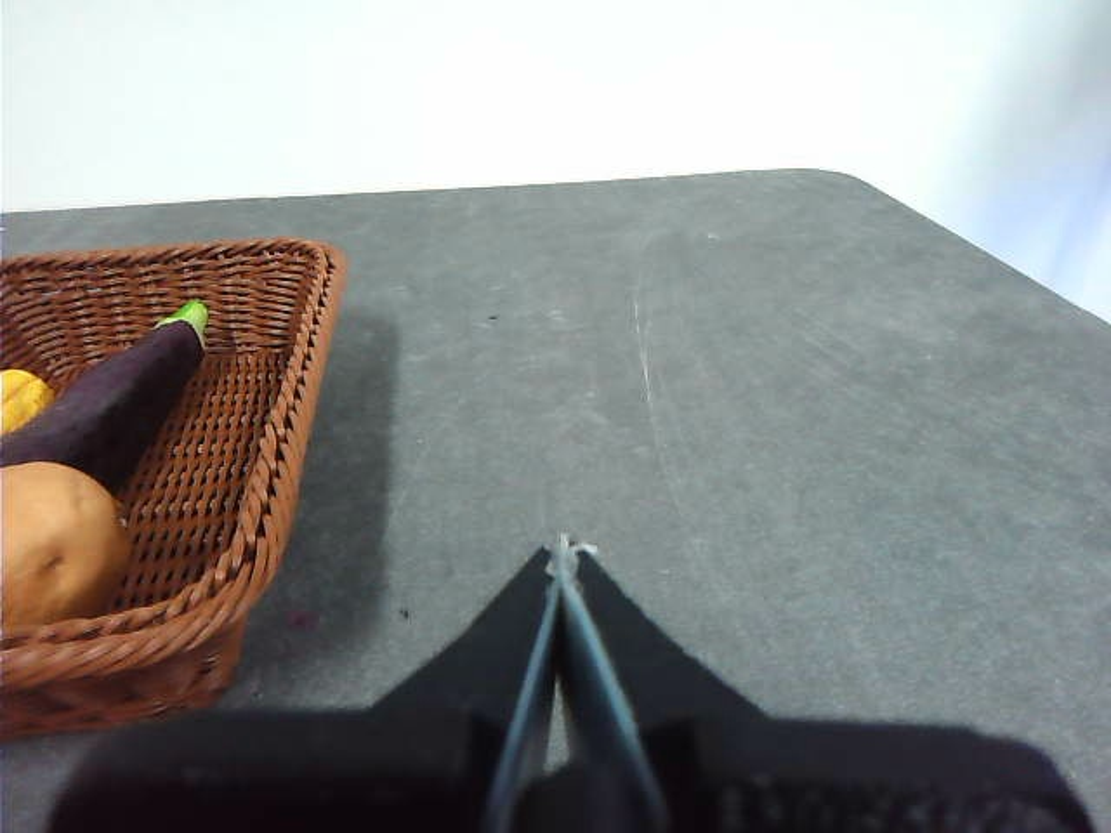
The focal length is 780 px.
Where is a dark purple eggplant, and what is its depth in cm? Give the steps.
Pixel: (101, 424)
Endpoints: (90, 369), (150, 443)
Size in the image = sqrt((150 - 90)^2 + (443 - 369)^2) = 95 px
Actual size: about 4.0 cm
Distance from the camera = focal length * actual size / size in the image = 780 * 4.0 / 95 = 32.8 cm
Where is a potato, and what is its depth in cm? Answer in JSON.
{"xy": [63, 542], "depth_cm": 23.5}
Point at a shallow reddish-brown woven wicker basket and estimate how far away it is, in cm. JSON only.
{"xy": [210, 498], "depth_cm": 33.3}
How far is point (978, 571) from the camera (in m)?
0.311
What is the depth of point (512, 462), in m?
0.371
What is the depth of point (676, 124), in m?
0.734
